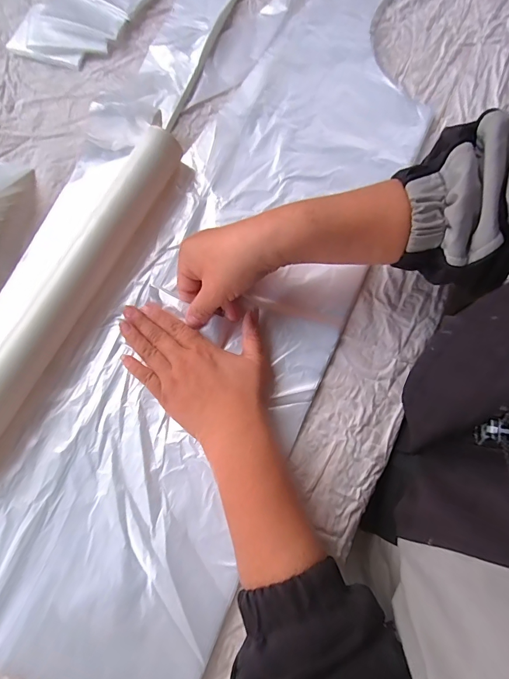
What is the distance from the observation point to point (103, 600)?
0.981 feet

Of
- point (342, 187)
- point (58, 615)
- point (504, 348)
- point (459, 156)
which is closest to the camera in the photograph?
point (504, 348)

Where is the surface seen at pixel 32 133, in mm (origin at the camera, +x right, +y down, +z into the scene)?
(-236, -218, 402)

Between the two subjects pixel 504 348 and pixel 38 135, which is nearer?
pixel 504 348

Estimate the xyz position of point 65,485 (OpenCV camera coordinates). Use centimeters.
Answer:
(-16.1, 12.5, 31.7)

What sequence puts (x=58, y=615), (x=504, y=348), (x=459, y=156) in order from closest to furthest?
(x=504, y=348), (x=459, y=156), (x=58, y=615)

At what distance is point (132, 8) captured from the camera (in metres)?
0.426

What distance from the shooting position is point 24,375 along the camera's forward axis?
32.2 centimetres

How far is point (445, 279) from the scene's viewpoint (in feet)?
0.996

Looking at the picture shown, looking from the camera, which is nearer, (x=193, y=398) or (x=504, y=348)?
(x=504, y=348)

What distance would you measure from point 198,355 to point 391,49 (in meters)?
0.393

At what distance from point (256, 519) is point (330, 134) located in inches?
14.38

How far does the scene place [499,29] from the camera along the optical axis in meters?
0.420

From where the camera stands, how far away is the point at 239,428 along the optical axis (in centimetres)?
28.3

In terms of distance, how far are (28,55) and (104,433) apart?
420 mm

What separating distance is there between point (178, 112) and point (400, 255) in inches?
11.02

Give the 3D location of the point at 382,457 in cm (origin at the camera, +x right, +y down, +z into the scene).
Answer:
(11.4, 10.5, 33.6)

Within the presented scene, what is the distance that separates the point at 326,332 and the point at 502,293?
179mm

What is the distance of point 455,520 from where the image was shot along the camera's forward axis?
204 mm

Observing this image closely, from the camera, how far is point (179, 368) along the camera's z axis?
31.6cm

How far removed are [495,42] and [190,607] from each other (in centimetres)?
62.6

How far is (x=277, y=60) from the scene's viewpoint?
0.405m

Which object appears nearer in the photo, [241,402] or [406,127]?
[241,402]
